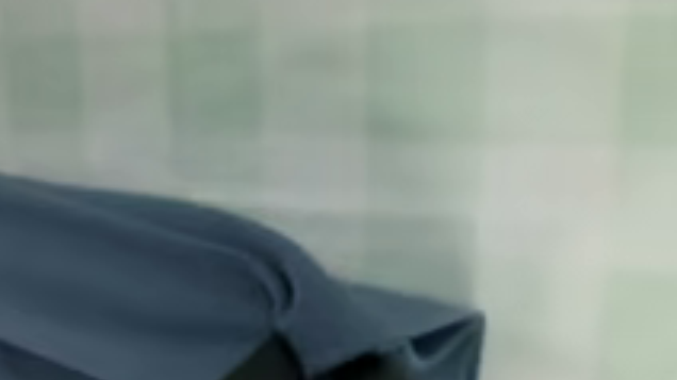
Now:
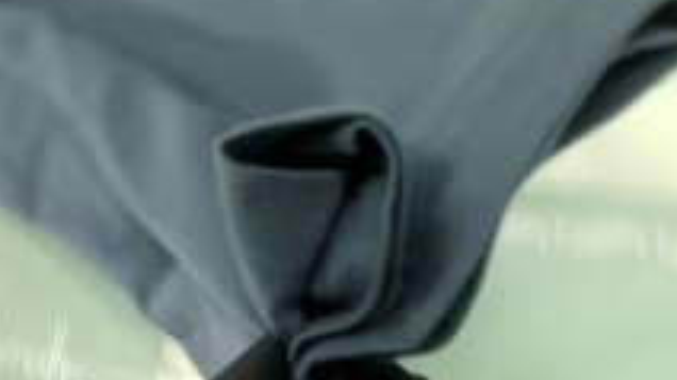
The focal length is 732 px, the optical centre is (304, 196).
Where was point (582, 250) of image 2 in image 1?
out of view
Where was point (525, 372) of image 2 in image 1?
out of view
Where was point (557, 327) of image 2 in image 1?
out of view
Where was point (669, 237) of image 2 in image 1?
out of view
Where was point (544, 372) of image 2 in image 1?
out of view
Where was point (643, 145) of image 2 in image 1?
out of view
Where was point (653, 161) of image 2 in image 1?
out of view
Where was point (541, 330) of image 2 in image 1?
out of view
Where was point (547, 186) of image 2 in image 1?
out of view
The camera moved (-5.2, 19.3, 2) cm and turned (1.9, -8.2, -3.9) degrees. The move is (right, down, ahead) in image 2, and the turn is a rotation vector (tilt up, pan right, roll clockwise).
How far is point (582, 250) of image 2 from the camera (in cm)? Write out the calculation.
In image 1: out of view, so can't triangulate
Depth ≈ 28.5 cm
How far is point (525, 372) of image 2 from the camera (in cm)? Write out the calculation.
In image 1: out of view, so can't triangulate
Depth ≈ 30.4 cm
